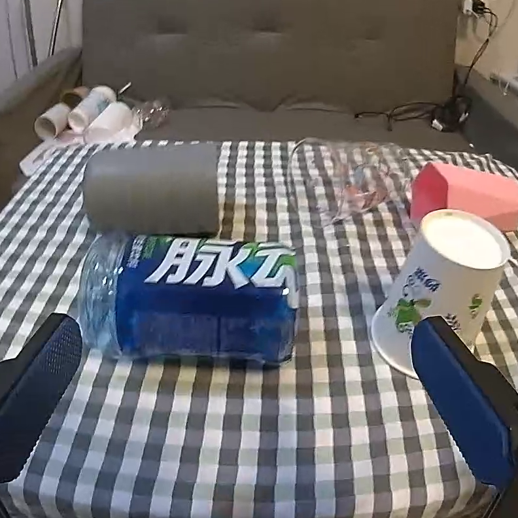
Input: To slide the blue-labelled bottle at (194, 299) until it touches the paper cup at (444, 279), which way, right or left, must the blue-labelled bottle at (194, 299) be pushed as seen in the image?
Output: Right
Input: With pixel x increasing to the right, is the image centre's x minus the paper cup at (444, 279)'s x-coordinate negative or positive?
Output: Negative
